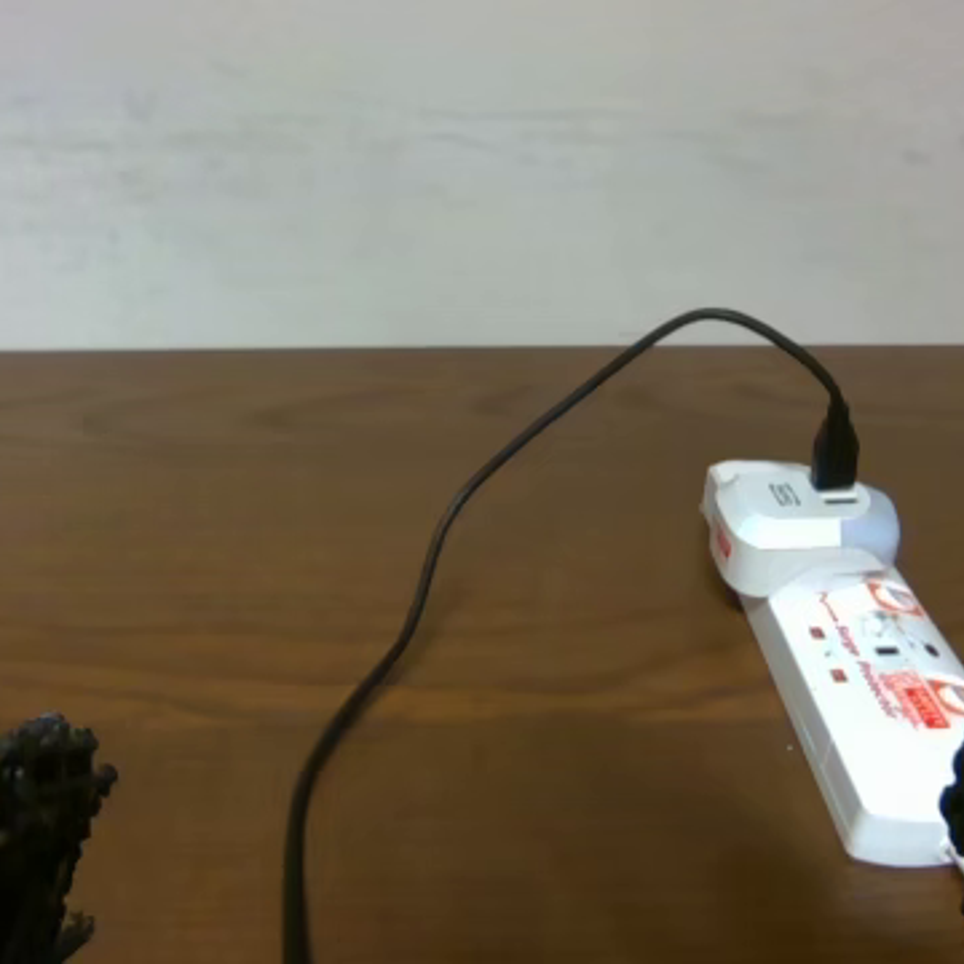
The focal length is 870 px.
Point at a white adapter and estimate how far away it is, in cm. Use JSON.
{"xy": [871, 678], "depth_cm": 30.3}
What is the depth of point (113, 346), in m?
0.607
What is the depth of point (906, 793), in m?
0.266
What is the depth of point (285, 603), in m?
0.375
